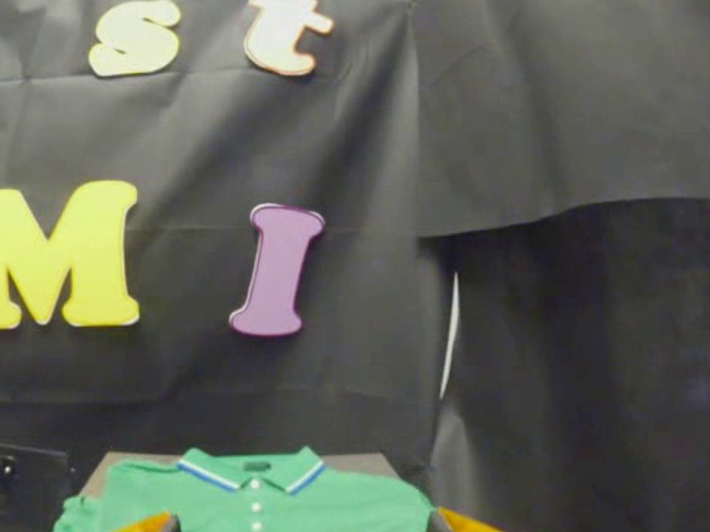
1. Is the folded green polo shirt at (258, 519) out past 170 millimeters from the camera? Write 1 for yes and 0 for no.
1
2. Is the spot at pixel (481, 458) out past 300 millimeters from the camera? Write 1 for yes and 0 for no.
1
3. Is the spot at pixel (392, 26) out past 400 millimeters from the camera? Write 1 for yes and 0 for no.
1
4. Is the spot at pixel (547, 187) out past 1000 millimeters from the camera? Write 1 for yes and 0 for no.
0
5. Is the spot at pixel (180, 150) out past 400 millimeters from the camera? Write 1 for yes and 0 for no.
1
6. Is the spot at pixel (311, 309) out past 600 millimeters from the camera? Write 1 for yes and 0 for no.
1
